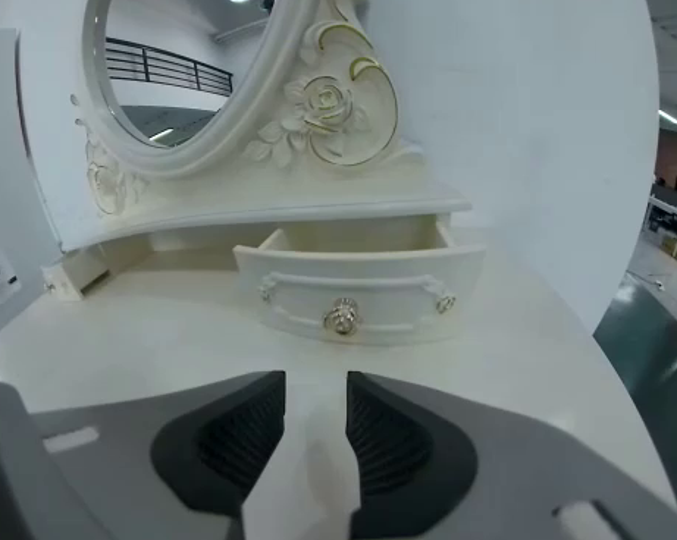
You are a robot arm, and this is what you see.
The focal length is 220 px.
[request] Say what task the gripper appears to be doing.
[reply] It seems to be opening or closing a small drawer on a white vanity table.
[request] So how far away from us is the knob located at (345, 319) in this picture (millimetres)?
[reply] 148
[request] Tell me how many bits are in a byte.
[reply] A byte has eight bits.
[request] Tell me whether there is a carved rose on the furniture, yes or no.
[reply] Yes, a carved rose decorates the panel beside the oval frame.
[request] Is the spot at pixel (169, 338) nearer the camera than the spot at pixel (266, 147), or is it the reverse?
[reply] spot at pixel (169, 338)
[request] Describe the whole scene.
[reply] A two-fingered gripper with dark, ridged tips is held over the top of a cream-white vanity table. A small drawer with an ornate metallic knob is pulled open, below an oval mirror framed with carved flowers and gold trim. White panels stand around the table, and part of a larger indoor space shows at the right edge.
